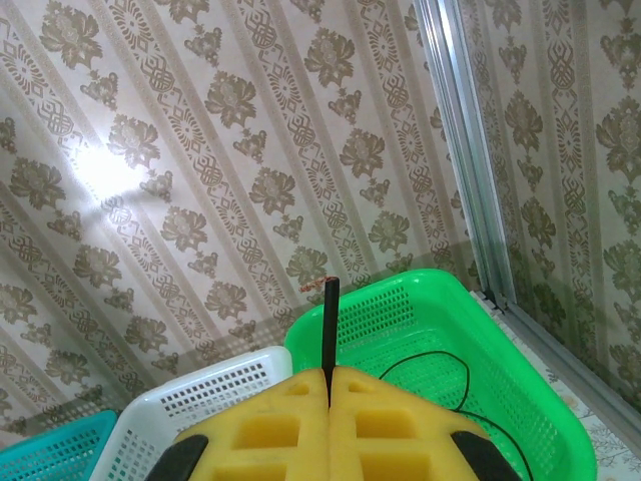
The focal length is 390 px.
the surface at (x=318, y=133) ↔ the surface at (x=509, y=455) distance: 45.2 cm
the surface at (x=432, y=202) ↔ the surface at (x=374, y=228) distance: 10.0 cm
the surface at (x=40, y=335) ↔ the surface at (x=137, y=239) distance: 22.6 cm
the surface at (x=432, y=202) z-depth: 61.6 cm
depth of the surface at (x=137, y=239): 56.5 cm
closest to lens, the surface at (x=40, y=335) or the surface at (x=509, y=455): the surface at (x=509, y=455)
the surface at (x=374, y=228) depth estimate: 61.8 cm
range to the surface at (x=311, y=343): 60.5 cm
